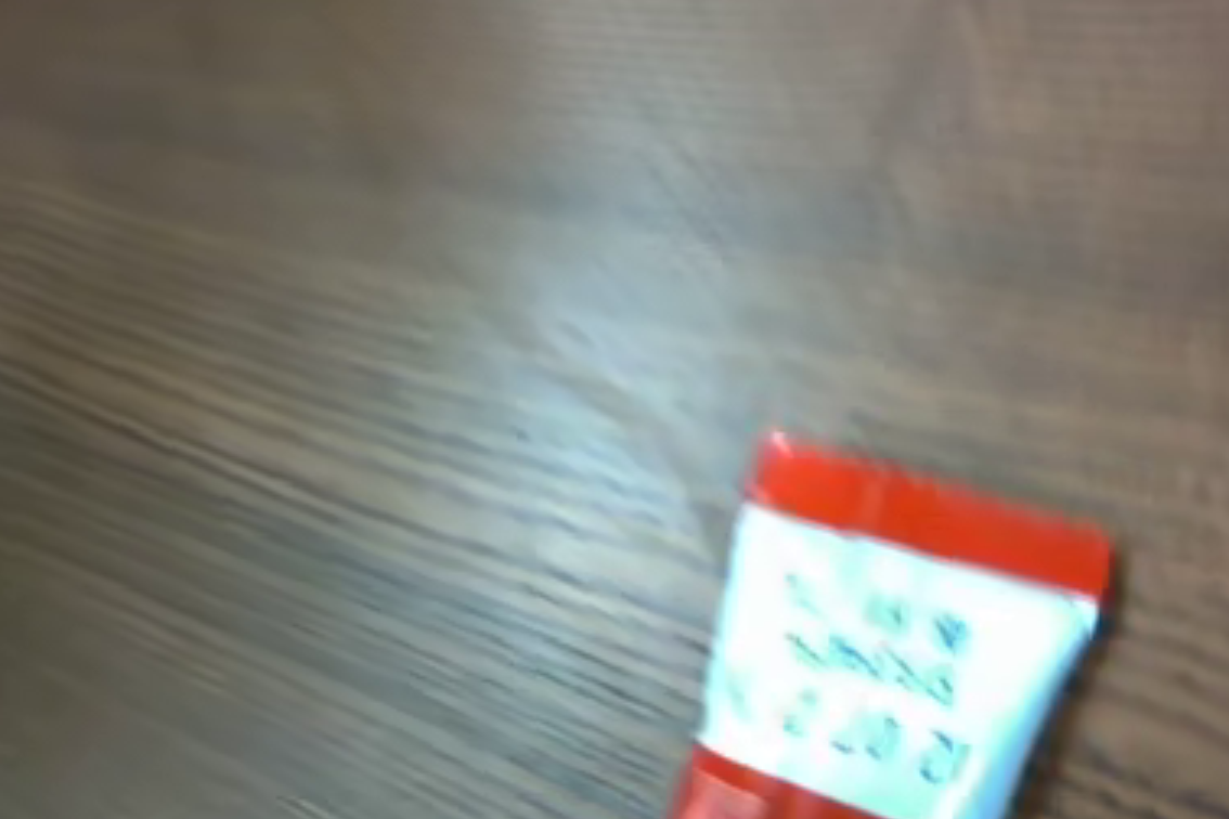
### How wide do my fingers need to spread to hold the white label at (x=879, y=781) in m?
Approx. 0.031 m

